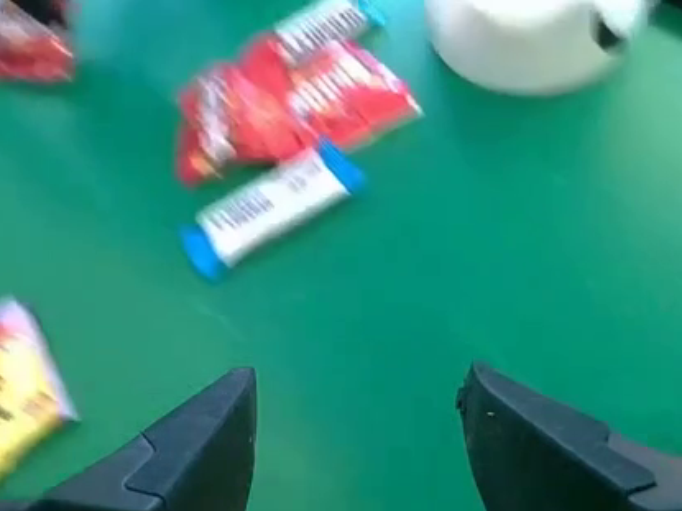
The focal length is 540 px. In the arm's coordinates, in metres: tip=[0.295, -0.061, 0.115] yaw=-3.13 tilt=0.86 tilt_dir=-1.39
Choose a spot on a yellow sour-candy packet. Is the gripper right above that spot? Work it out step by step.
Yellow sour-candy packet: pixel (15, 405)
Where the gripper would land: (403, 483)
Offset right in the picture ≈ -0.172 m
Offset up in the picture ≈ 0.036 m
Picture right, in the arm's axes = (cos(yaw), sin(yaw)) = (cos(-3.13), sin(-3.13)) = (-1.000, -0.012)
Picture up, in the arm's axes = (-sin(yaw), cos(yaw)) = (0.012, -1.000)
Move = offset right · picture right + offset up · picture up = -0.172 · (-1.000, -0.012) + 0.036 · (0.012, -1.000) = (0.172, -0.034) m
New position = tip + move = (0.295, -0.061) + (0.172, -0.034) = (0.467, -0.095) m
Length of the move = √(0.172² + (-0.034)²) = 0.175 m
Lined up (within 0.02 m)? 0.175 ≥ 0.02, so no
